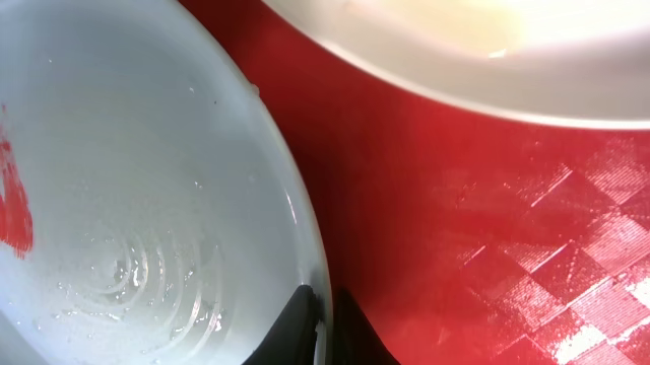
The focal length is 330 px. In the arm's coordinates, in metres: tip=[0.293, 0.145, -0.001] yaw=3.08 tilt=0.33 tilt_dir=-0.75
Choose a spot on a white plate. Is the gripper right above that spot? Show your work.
White plate: at (158, 274)
Going straight down, the gripper lands at: (321, 302)
Gap right in the picture: about -0.056 m
Gap up in the picture: about 0.001 m
Picture right, in the arm's axes = (cos(yaw), sin(yaw)) = (cos(3.08), sin(3.08)) = (-0.998, 0.062)
Picture up, in the arm's axes = (-sin(yaw), cos(yaw)) = (-0.062, -0.998)
Move = gap right * picture right + gap up * picture up = -0.056 * (-0.998, 0.062) + 0.001 * (-0.062, -0.998) = (0.056, -0.004) m
Target = tip + move = (0.293, 0.145) + (0.056, -0.004) = (0.349, 0.141) m
Length of the move = sqrt(0.056^2 + (-0.004)^2) = 0.056 m
Lined up (within 0.02 m)? 0.056 >= 0.02, so no
